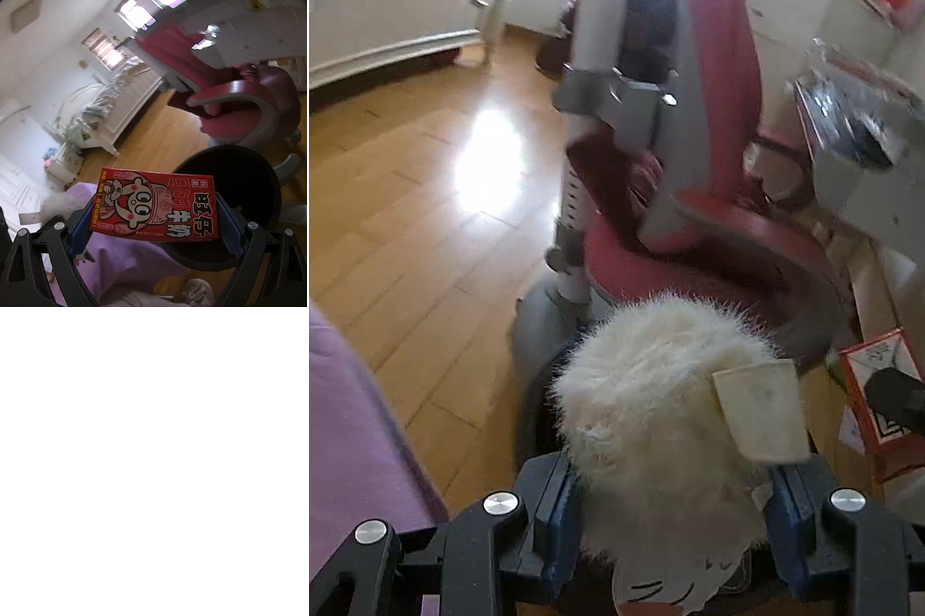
The wood floor near <380, 202> — depth? Roughly 117.5 centimetres
Measure the white panel near <764, 412> to the white fluffy plush toy near <664, 426>, straight line. Roughly 2.2 centimetres
Compared to the white panel near <764, 412>, how much farther from the lens is point <804, 10>? Roughly 153.1 centimetres
Is it the case that point <829, 418> lies farther from the camera than the white fluffy plush toy near <664, 426>? Yes
What distance is point <842, 458> from the camera at? Roughly 103.1 centimetres
How far does the camera sit from point <388, 104>? Roughly 163.2 centimetres
Guess how far point <449, 174> is from the lens. Roughly 137.9 centimetres
